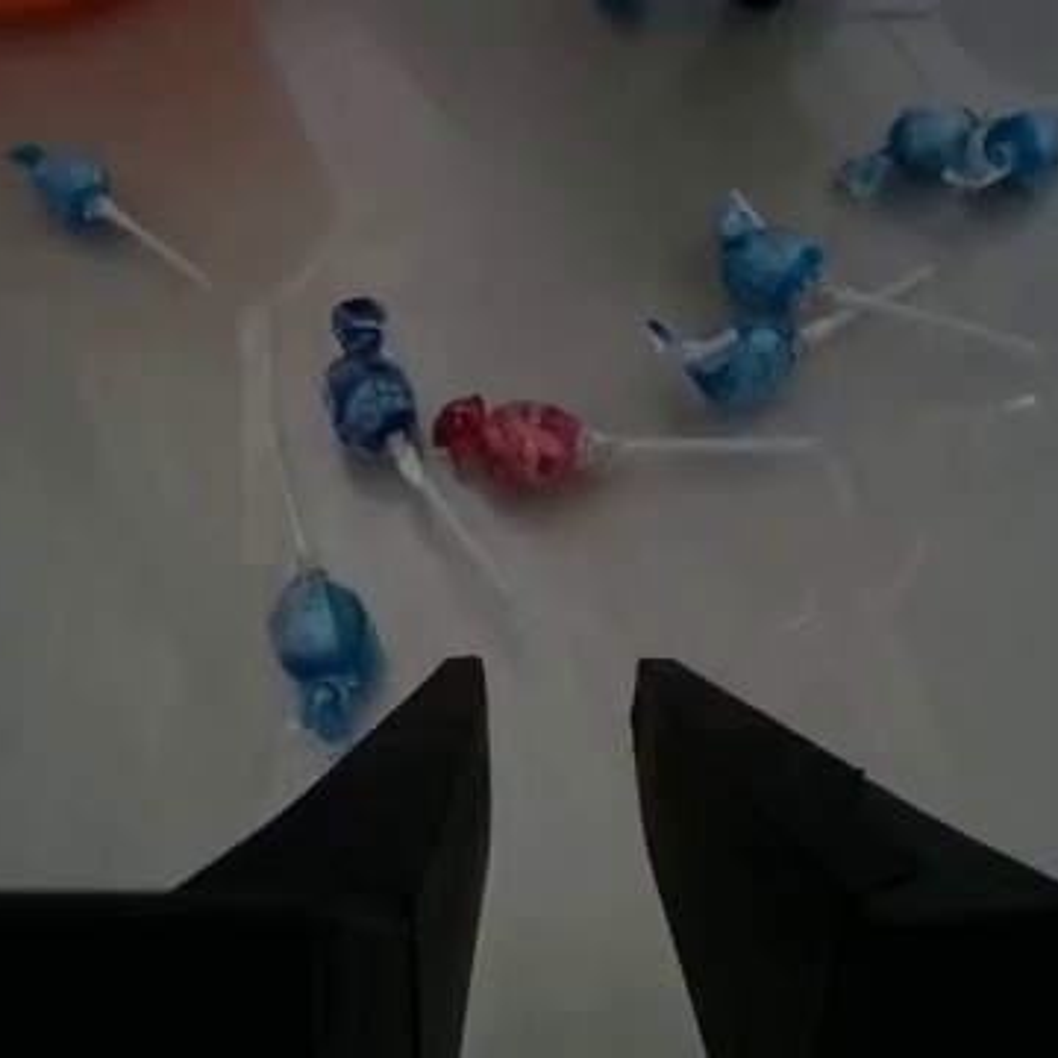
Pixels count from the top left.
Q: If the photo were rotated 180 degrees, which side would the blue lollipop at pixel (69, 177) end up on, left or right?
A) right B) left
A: A
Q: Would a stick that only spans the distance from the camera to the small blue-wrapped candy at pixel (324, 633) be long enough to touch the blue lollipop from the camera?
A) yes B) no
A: B
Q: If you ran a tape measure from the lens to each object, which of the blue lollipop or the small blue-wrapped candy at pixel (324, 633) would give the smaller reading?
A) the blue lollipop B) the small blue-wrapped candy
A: B
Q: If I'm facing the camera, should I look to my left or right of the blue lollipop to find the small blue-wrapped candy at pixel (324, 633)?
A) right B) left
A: B
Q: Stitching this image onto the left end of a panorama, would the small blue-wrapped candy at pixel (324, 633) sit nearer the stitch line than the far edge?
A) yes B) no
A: B
